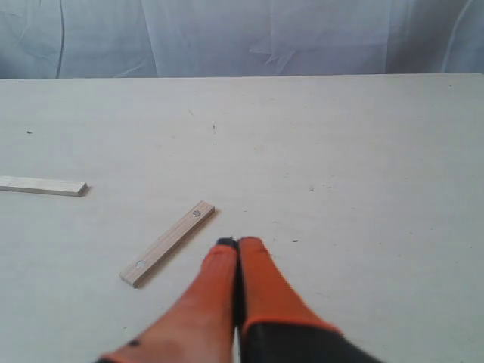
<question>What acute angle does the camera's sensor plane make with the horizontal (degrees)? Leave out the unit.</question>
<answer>53</answer>
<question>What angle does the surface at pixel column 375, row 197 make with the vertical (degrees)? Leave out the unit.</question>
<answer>90</answer>
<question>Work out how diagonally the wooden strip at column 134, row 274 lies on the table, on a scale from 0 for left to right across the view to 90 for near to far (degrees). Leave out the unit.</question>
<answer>56</answer>
